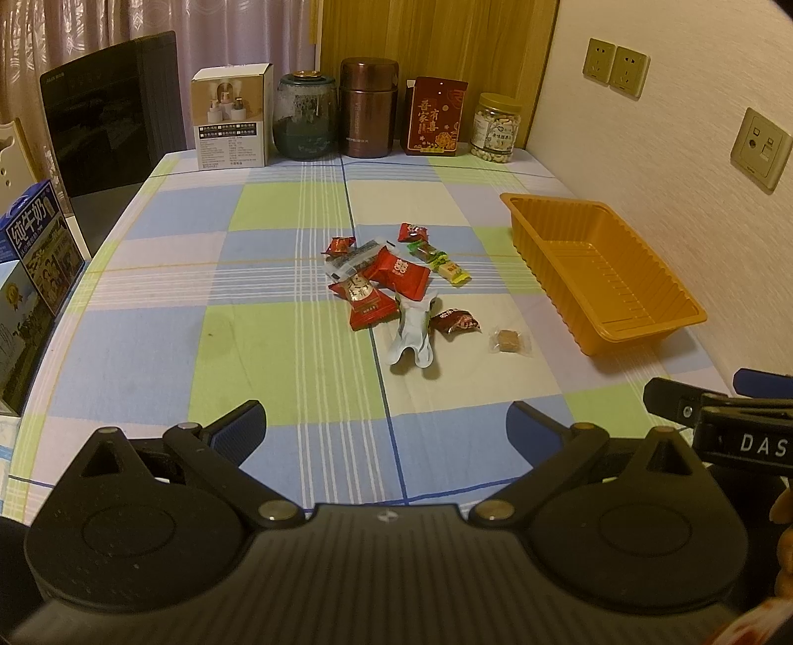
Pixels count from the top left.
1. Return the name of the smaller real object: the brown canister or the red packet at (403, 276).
The red packet
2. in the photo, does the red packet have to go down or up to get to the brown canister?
Up
